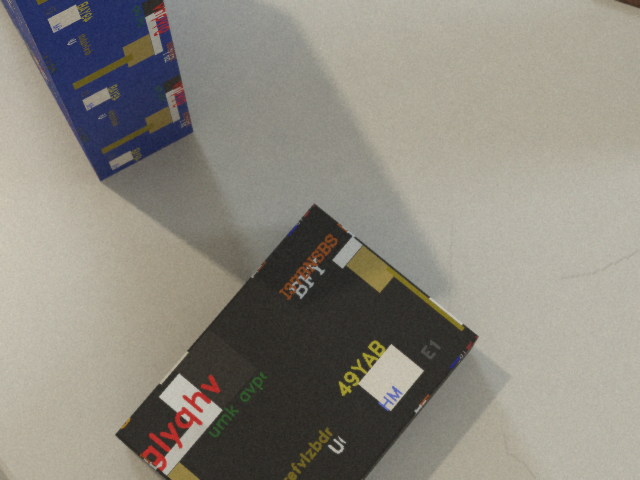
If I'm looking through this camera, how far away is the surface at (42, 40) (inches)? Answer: ~15.5 inches.
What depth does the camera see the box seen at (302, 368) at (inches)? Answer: ~18.8 inches.
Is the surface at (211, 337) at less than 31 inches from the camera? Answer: Yes.
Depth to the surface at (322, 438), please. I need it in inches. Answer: ~18.6 inches.
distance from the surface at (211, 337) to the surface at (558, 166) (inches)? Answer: ~4.9 inches.
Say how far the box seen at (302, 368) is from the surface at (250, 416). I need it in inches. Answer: ~0.8 inches.
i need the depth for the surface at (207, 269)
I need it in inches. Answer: ~20.1 inches.
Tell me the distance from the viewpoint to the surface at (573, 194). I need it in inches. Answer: ~20.4 inches.
